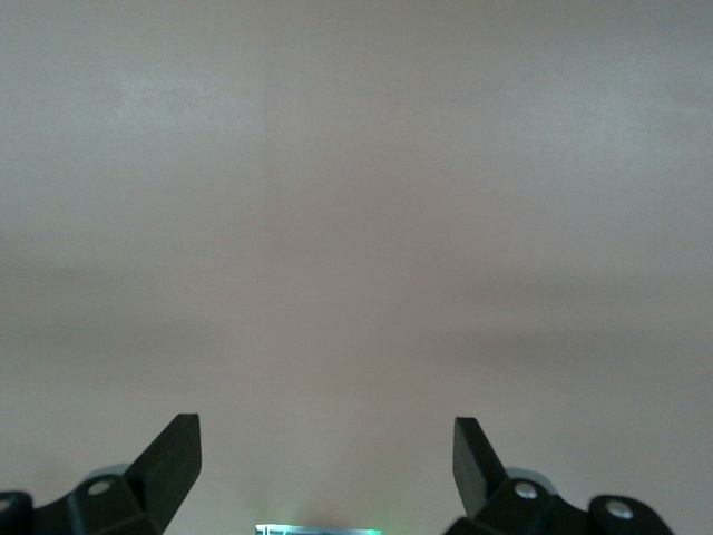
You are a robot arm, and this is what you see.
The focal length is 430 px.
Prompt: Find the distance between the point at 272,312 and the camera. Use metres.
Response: approx. 0.59 metres

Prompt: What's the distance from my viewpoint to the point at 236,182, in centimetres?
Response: approx. 55 centimetres

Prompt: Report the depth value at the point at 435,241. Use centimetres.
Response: approx. 56 centimetres

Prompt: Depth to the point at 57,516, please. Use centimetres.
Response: approx. 10 centimetres

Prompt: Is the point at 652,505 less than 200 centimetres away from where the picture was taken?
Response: yep

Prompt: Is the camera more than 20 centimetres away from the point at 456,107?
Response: yep

